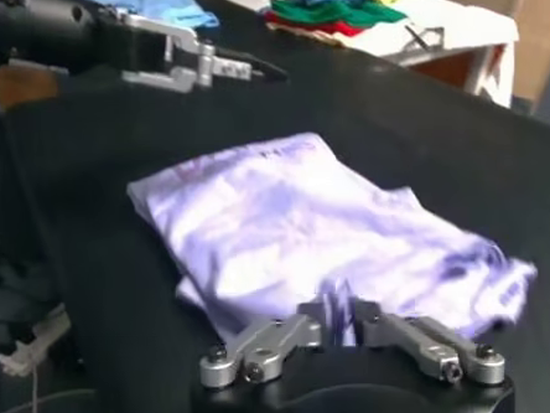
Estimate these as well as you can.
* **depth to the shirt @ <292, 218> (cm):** 32.0
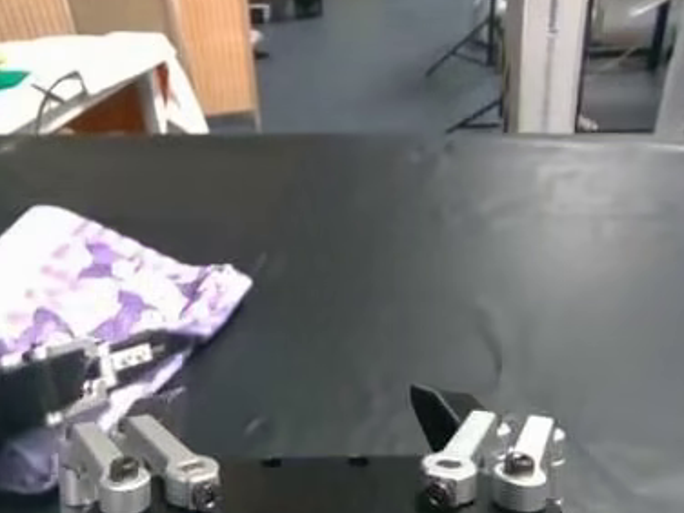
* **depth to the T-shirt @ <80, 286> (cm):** 40.1
